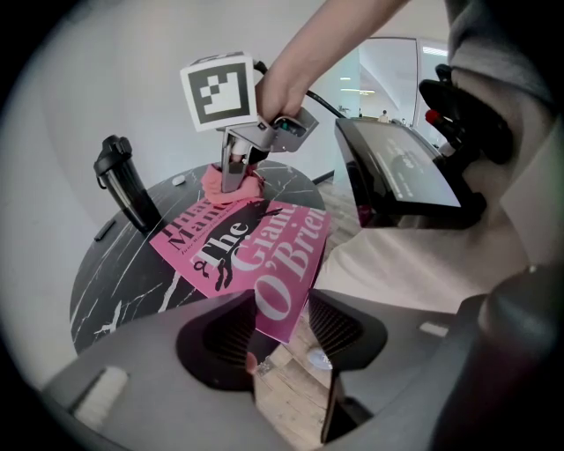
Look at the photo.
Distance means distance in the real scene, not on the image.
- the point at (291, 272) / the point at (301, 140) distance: 175 mm.
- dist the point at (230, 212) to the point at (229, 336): 171 mm.
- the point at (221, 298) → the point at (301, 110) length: 243 mm.
